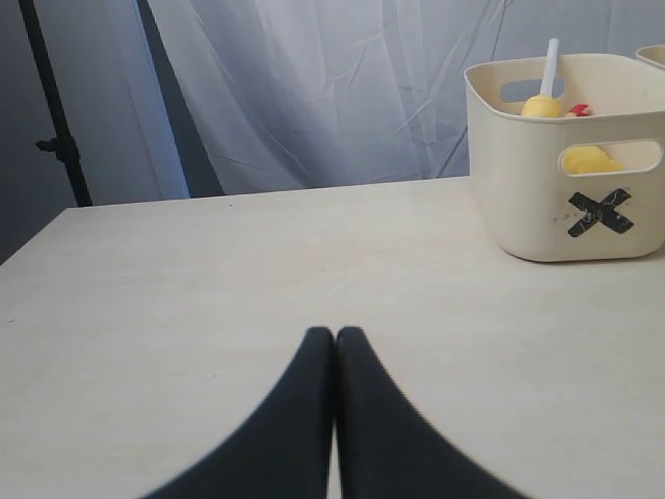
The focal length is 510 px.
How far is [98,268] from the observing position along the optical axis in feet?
1.883

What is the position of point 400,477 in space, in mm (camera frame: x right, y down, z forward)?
(8, 30, 62)

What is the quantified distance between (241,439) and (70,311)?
0.498m

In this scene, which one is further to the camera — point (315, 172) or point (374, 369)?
point (315, 172)

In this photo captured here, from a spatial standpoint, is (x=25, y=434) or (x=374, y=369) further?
(x=25, y=434)

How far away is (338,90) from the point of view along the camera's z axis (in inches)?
32.04

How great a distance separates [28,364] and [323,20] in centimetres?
58.2

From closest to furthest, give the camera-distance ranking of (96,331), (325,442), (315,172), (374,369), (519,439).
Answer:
(325,442) → (374,369) → (519,439) → (96,331) → (315,172)

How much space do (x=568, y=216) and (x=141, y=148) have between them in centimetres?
83.1

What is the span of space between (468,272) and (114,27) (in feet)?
2.444

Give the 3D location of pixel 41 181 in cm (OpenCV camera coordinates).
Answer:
(-50.8, -7.8, 90.4)

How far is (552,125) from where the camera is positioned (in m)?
0.409

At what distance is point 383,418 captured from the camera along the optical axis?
0.258 ft

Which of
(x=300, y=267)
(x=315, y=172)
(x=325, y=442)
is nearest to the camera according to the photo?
(x=325, y=442)

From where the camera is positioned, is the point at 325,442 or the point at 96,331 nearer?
the point at 325,442

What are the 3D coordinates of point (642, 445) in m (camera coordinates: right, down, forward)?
(0.187, 0.132, 0.311)

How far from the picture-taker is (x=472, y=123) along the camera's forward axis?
564 mm

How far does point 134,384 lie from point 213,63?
2.029ft

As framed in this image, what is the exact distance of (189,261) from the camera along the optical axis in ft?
1.857

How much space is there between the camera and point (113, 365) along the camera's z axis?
42.7 cm

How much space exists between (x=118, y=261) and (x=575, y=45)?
2.228ft

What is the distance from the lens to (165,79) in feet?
3.039

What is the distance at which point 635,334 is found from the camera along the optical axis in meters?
0.393
